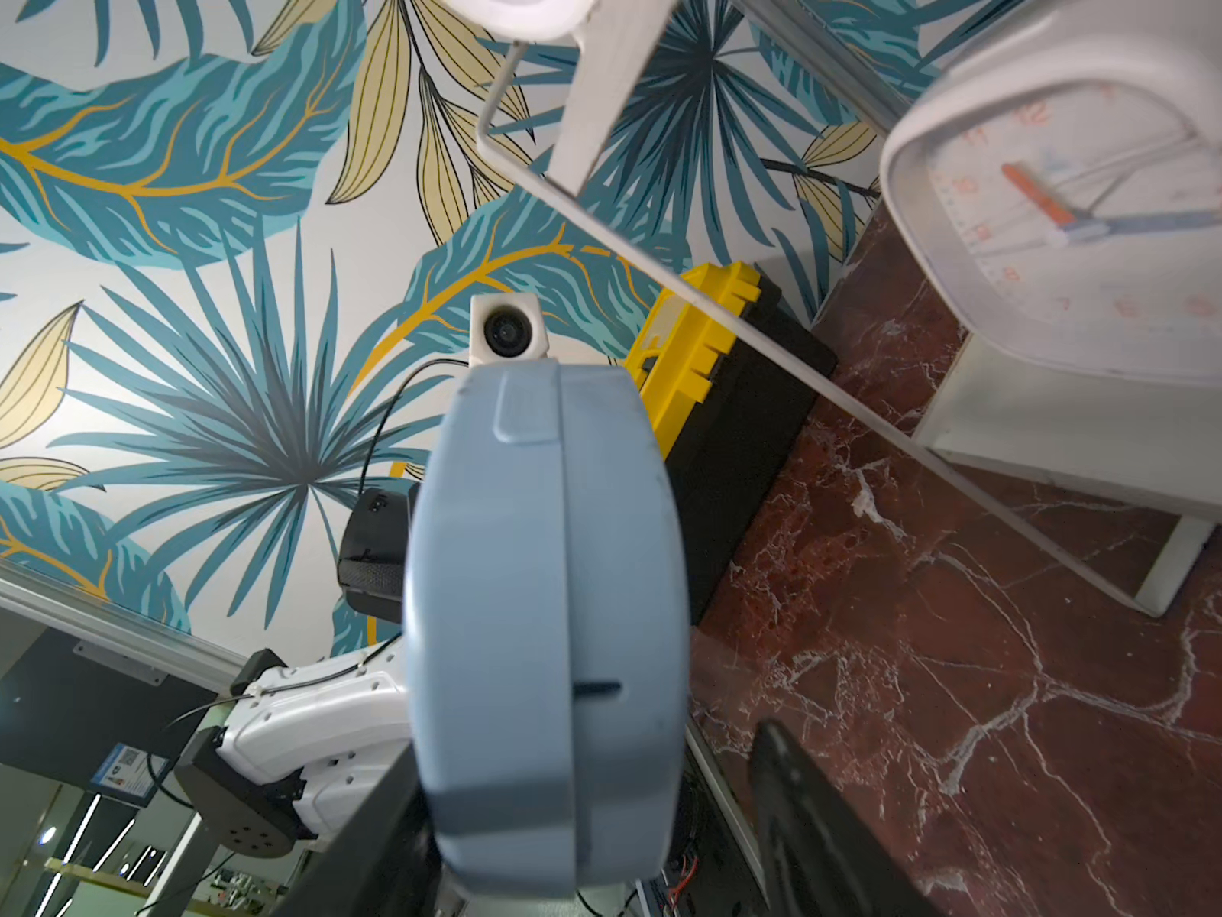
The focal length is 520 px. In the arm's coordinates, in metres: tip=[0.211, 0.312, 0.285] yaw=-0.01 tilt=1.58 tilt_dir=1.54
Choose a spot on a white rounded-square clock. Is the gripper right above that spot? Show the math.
White rounded-square clock: pixel (1100, 231)
Spot straight below the gripper: below the picture
Gap right in the picture ≈ 0.132 m
Gap up in the picture ≈ 0.071 m
Picture right, in the arm's axes = (cos(yaw), sin(yaw)) = (cos(-0.01), sin(-0.01)) = (1.000, -0.010)
Picture up, in the arm's axes = (-sin(yaw), cos(yaw)) = (0.010, 1.000)
Move = gap right × picture right + gap up × picture up = 0.132 × (1.000, -0.010) + 0.071 × (0.010, 1.000) = (0.133, 0.070) m
Goal = tip + move = (0.211, 0.312) + (0.133, 0.070) = (0.344, 0.382) m
Length of the move = √(0.133² + 0.070²) = 0.150 m
Lined up (within 0.02 m)? 0.150 ≥ 0.02, so no
